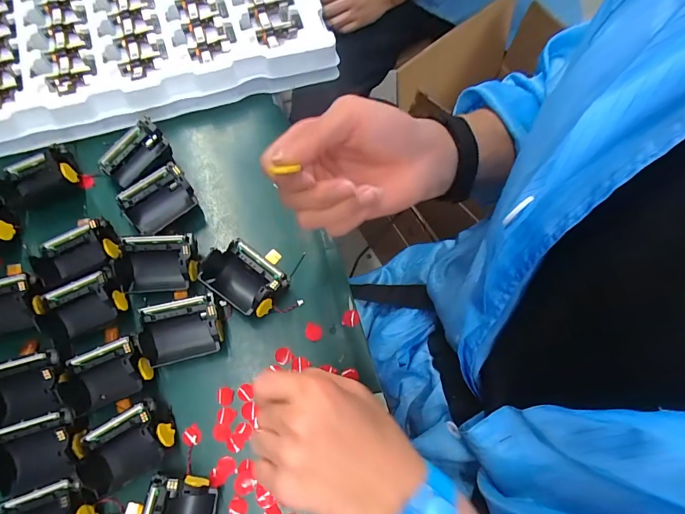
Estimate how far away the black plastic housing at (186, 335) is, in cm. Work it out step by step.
Opposite edges: (138, 341), (222, 322)
Real span ≈ 7.9 cm
Span in the image = √((222 − 138)² + (341 − 322)²) = 86 px
Focal length ≈ 380 px
Depth = focal length × real span ÷ span in the image = 380 × 7.9 ÷ 86 = 34.9 cm
